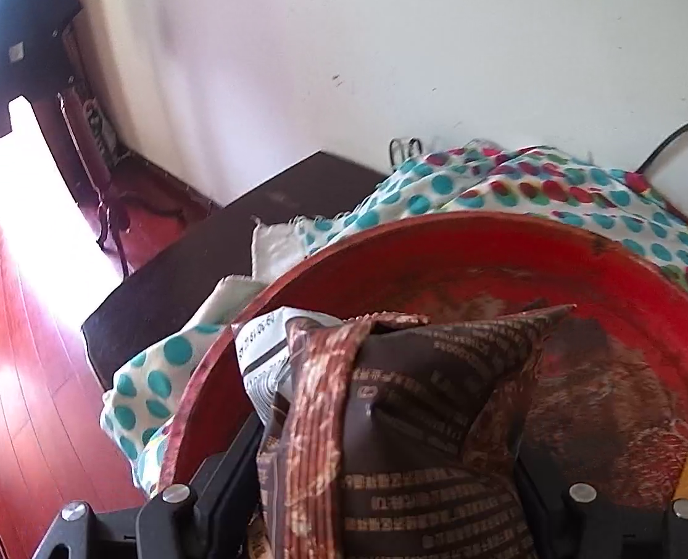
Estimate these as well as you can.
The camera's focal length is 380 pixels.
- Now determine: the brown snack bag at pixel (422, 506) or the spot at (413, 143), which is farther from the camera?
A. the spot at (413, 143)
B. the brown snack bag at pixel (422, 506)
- A
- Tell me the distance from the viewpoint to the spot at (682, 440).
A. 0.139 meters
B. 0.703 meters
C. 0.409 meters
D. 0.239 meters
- A
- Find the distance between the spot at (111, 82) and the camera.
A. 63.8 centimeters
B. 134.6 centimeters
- B
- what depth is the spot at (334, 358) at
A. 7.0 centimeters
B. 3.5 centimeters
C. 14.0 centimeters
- A
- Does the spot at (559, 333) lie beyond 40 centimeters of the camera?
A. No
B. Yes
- A
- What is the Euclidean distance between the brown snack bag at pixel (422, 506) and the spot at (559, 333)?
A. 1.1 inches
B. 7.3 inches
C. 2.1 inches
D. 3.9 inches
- B
